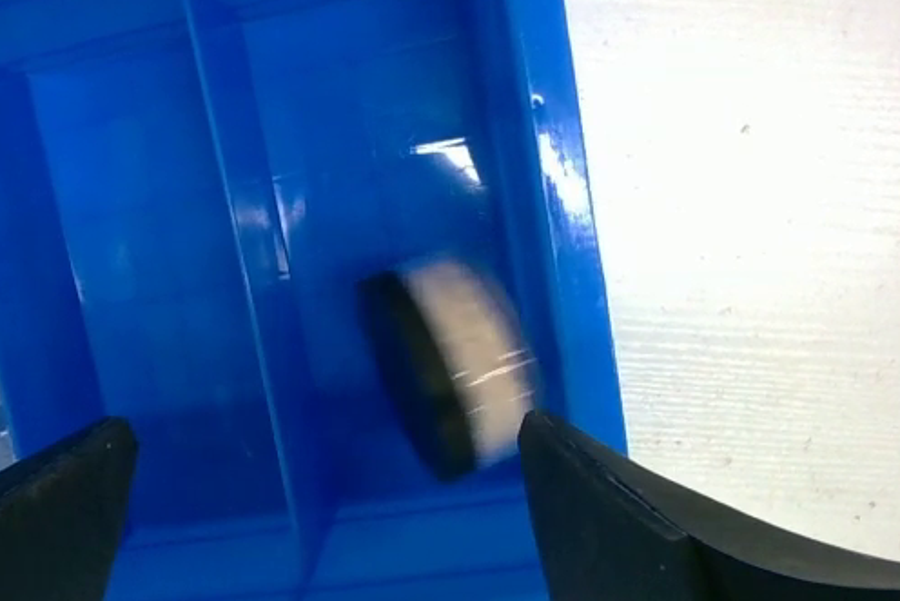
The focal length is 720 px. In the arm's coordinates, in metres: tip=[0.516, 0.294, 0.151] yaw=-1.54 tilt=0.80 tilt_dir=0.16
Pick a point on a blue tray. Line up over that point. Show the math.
Blue tray: at (376, 111)
Where the gripper would land: (375, 362)
Offset right in the picture ≈ 0.001 m
Offset up in the picture ≈ 0.086 m
Picture right, in the arm's axes = (cos(yaw), sin(yaw)) = (cos(-1.54), sin(-1.54)) = (0.031, -1.000)
Picture up, in the arm's axes = (-sin(yaw), cos(yaw)) = (1.000, 0.031)
Move = offset right × picture right + offset up × picture up = 0.001 × (0.031, -1.000) + 0.086 × (1.000, 0.031) = (0.086, 0.002) m
Target = tip + move = (0.516, 0.294) + (0.086, 0.002) = (0.602, 0.296) m
Distance to move = √(0.086² + 0.002²) = 0.086 m
Lined up before moving (within 0.02 m)? 0.086 ≥ 0.02, so no
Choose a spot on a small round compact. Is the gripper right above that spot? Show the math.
Small round compact: at (458, 369)
Where the gripper would land: (375, 362)
Offset right in the picture ≈ 0.028 m
Offset up in the picture ≈ 0.003 m
Picture right, in the arm's axes = (cos(yaw), sin(yaw)) = (cos(-1.54), sin(-1.54)) = (0.031, -1.000)
Picture up, in the arm's axes = (-sin(yaw), cos(yaw)) = (1.000, 0.031)
Move = offset right × picture right + offset up × picture up = 0.028 × (0.031, -1.000) + 0.003 × (1.000, 0.031) = (0.004, -0.028) m
Target = tip + move = (0.516, 0.294) + (0.004, -0.028) = (0.520, 0.266) m
Distance to move = √(0.004² + (-0.028)²) = 0.028 m
Lined up (within 0.02 m)? 0.028 ≥ 0.02, so no
